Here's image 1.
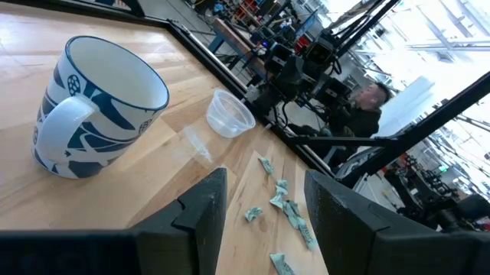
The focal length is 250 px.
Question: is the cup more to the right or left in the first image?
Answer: left

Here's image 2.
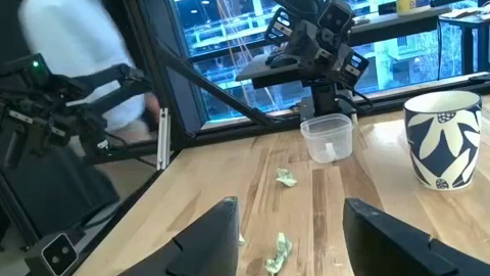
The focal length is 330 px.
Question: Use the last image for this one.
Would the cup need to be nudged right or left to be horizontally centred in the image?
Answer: left

